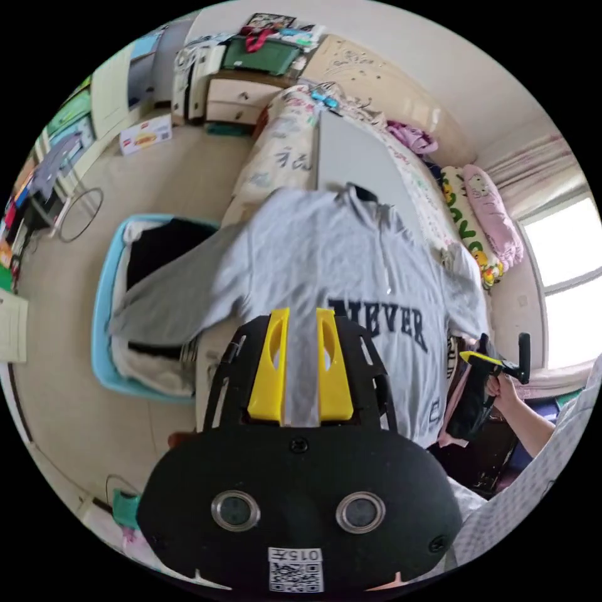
For the spot at pixel x=355, y=398 and the spot at pixel x=269, y=154, whose distance to the camera is larger?
The spot at pixel x=269, y=154.
What is the distance between the camera and the spot at pixel x=413, y=209?
50.5cm.
How far away does the spot at pixel x=442, y=216 sit from the point where this was shot?
66.4cm.
How much distance separates the camera from the spot at pixel x=280, y=286?
24.0cm.
